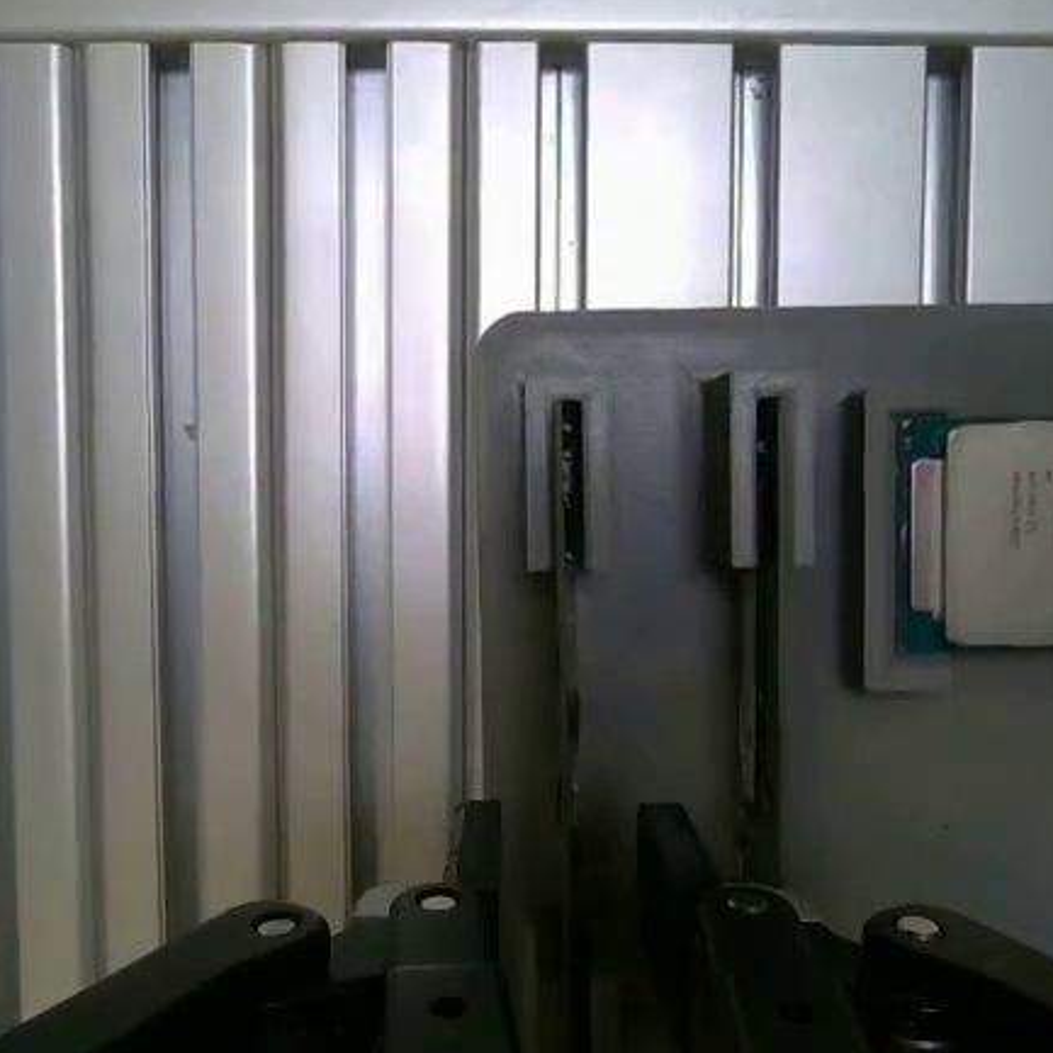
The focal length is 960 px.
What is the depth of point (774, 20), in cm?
19.5
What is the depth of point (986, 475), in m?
0.178
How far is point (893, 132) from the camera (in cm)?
19.6
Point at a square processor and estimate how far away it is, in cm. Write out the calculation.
Location: (1032, 519)
Edges: (1035, 421), (1035, 645)
Size in the image = 645 - 421 = 224 px
True size ≈ 4.2 cm
Depth = focal length · true size / size in the image = 960 · 4.2 / 224 = 18.0 cm
